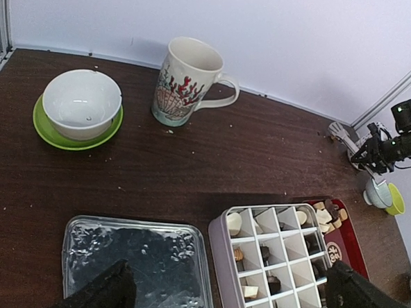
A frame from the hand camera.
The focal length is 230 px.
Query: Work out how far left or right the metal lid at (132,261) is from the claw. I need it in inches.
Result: left 4.8
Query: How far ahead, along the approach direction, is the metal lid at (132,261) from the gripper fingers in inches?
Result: 4.6
